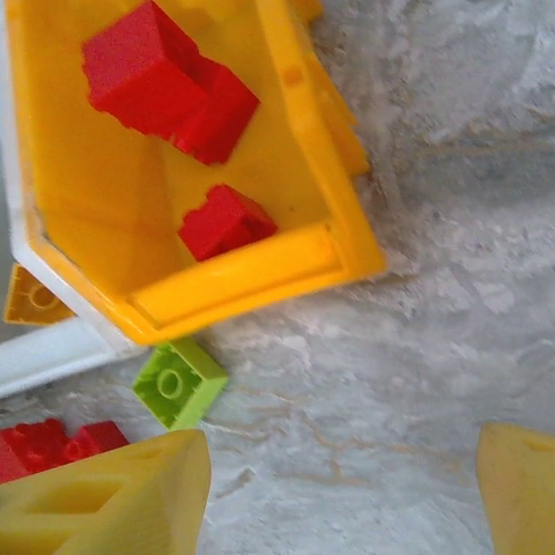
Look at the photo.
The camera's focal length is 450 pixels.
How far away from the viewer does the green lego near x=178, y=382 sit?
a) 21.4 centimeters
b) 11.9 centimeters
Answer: a
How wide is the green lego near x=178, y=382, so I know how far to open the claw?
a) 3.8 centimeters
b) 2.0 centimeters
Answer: a
